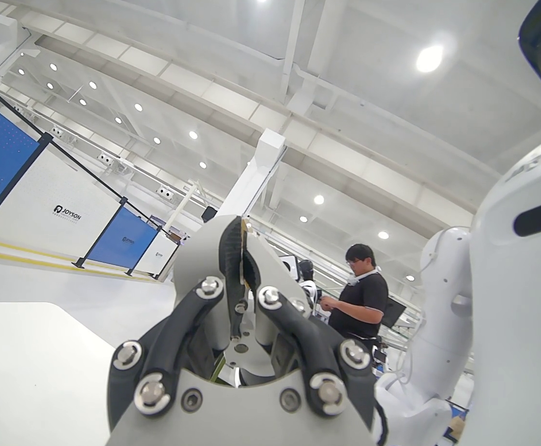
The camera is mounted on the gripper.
front-most of the point at [97, 196], the point at [250, 114]: the point at [97, 196]
spatial distance the point at [252, 139] to the point at [97, 196]: 3.0 meters
distance from the point at [250, 114] to the point at [102, 160]: 4.2 meters
the point at [104, 231] range from camera: 3.0 meters
depth reading for the point at [252, 139]: 4.6 meters
farther one between the point at [55, 435] and the point at [102, 160]: the point at [102, 160]
